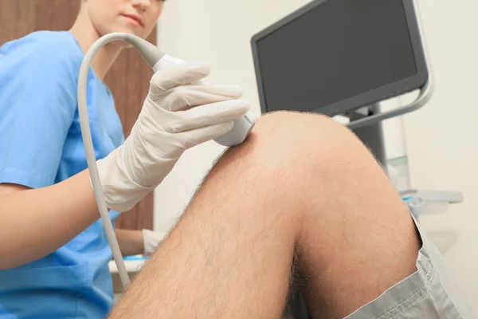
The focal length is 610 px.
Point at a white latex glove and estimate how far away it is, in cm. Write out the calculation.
Location: (167, 131)
Edges: (105, 199), (212, 84)
Apparent span = √((212 - 105)² + (199 - 84)²) = 157 px
Real span ≈ 17.0 cm
Distance from the camera = focal length · real span / apparent span = 610 · 17.0 / 157 = 66.1 cm
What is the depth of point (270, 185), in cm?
63.1
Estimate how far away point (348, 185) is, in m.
0.669
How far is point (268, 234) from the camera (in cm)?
61.1
